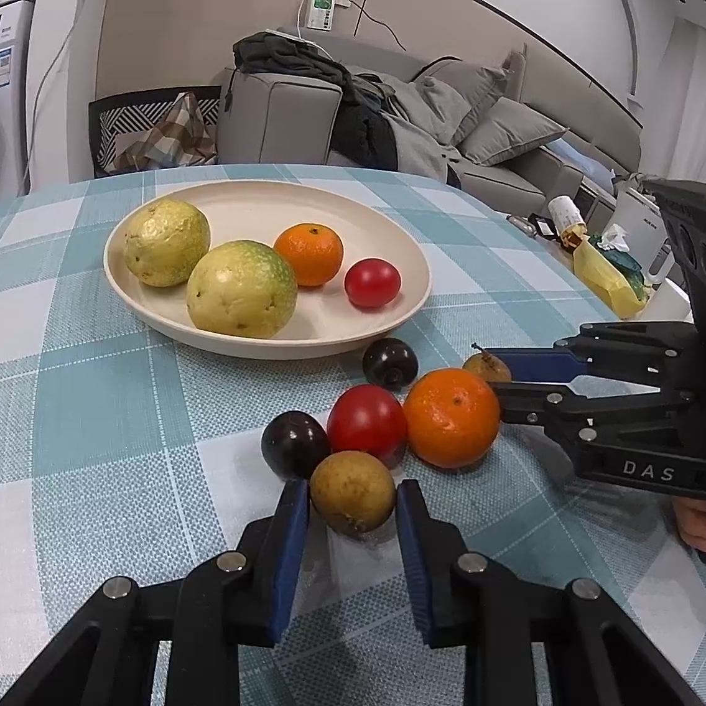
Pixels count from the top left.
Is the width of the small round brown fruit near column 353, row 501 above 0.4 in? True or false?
True.
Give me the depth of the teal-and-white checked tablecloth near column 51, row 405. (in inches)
The range from the camera to the teal-and-white checked tablecloth near column 51, row 405 is 5.2 in.
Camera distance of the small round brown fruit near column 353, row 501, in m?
The depth of the small round brown fruit near column 353, row 501 is 0.114 m.
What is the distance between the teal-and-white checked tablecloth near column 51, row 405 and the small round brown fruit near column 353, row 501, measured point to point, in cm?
A straight line from the teal-and-white checked tablecloth near column 51, row 405 to the small round brown fruit near column 353, row 501 would be 13.8 cm long.
